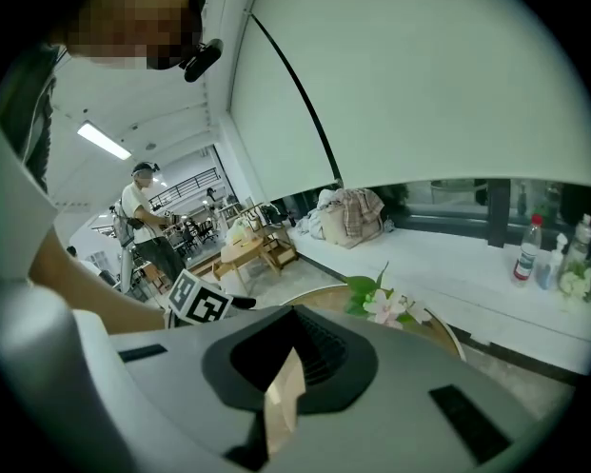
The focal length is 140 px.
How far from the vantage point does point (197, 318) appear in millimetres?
170

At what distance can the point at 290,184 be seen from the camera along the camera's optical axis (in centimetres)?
150.1

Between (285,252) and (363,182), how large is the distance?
122.8 cm

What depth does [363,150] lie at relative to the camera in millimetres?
647

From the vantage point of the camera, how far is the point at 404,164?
50.2 cm

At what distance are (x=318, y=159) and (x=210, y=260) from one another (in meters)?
3.016

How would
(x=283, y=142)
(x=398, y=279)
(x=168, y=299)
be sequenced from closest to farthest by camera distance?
(x=168, y=299)
(x=398, y=279)
(x=283, y=142)

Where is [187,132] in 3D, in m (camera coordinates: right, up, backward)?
(-2.349, 2.243, -2.239)

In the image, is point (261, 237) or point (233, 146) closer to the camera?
point (261, 237)

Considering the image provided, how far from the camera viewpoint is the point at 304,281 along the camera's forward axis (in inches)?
53.74

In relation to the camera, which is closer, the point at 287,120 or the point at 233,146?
the point at 287,120

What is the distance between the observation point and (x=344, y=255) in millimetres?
913

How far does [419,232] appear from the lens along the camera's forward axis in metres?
0.641

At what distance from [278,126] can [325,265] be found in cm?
135.2

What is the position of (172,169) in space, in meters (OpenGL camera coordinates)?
(-4.058, 2.193, -3.613)

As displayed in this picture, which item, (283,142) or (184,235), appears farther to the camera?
(184,235)

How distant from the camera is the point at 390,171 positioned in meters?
0.582

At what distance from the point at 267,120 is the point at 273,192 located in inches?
39.78

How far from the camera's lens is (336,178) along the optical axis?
3.017 feet

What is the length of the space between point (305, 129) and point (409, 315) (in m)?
1.163

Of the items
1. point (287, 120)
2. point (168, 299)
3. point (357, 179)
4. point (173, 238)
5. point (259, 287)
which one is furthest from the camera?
point (173, 238)

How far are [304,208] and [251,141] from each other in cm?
128.3

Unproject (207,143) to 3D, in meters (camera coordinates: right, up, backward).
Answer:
(-2.061, 2.195, -2.707)
